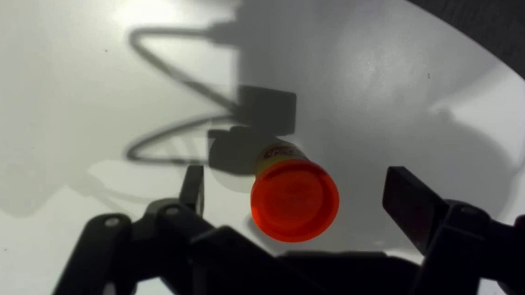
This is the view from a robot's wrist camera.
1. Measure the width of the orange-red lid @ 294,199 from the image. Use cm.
Maybe 5.3 centimetres.
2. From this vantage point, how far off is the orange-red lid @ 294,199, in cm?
Around 20.2 centimetres.
